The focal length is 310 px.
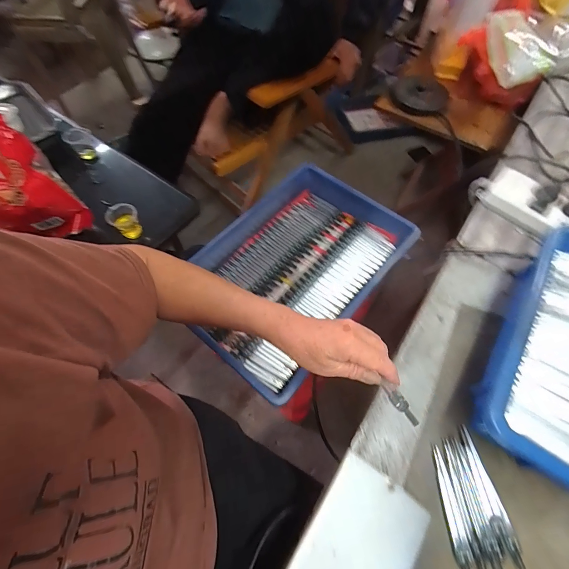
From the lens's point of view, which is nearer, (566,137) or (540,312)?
(540,312)

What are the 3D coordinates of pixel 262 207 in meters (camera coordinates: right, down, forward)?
(-0.047, -0.164, 0.650)

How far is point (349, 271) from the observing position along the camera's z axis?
61.1 cm

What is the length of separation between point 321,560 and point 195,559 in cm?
13.1

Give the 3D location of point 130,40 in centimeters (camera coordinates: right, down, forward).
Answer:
(-74.1, -117.4, 147.4)

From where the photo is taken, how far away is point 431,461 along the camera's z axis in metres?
0.33

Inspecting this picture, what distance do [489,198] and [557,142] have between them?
235 mm

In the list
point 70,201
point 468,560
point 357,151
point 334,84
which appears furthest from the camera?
point 357,151

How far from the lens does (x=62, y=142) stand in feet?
2.06

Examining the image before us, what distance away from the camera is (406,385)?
36.4cm

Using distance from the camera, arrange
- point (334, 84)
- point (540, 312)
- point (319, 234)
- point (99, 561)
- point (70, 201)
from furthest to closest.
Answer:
point (334, 84)
point (319, 234)
point (70, 201)
point (540, 312)
point (99, 561)

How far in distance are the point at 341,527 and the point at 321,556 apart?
0.099ft

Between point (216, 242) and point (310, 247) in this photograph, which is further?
point (310, 247)

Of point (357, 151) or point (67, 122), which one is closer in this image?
point (67, 122)

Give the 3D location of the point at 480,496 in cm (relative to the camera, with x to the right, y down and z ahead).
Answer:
(19.6, 21.3, 30.7)

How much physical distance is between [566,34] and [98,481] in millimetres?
1076

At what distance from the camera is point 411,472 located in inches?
12.69

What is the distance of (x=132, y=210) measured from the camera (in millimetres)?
565

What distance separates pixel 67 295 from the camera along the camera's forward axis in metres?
0.22

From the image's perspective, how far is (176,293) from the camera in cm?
32.7

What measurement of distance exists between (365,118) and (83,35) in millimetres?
1154

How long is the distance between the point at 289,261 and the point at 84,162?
510mm

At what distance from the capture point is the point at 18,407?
16.2 centimetres
